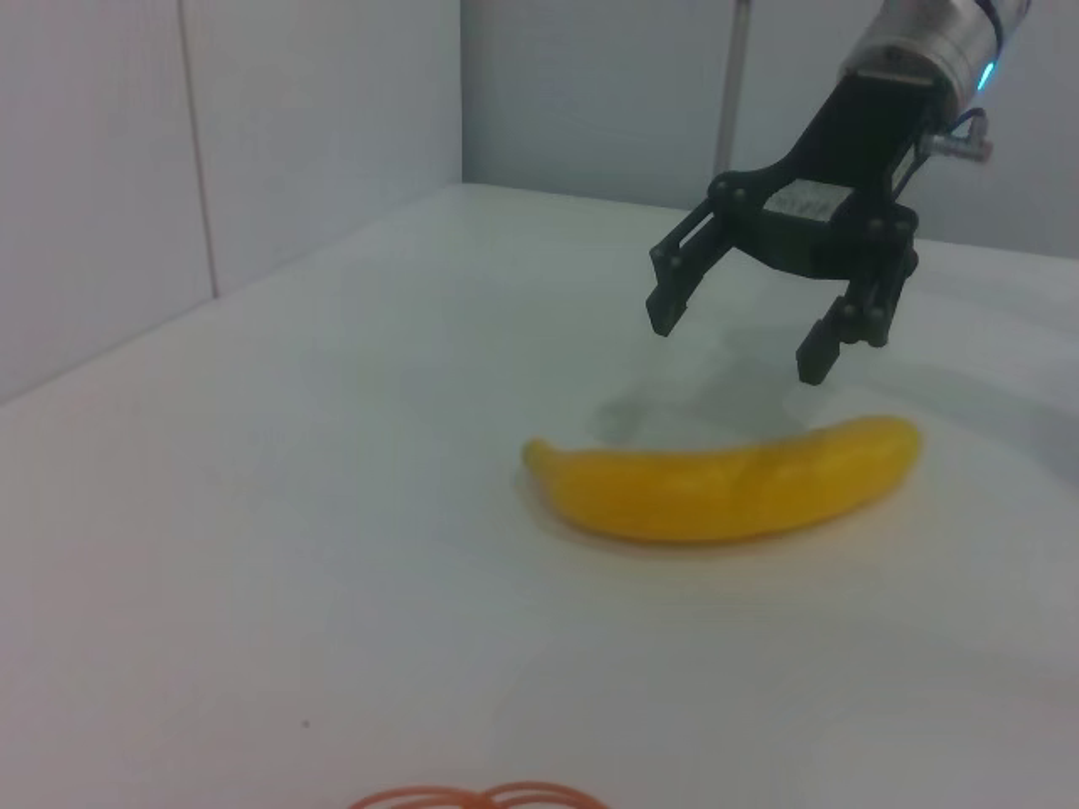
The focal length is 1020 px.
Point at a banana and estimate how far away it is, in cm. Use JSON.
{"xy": [727, 484], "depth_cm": 40.7}
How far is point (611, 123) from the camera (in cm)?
85.4
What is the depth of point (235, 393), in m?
0.533
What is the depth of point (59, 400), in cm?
52.0
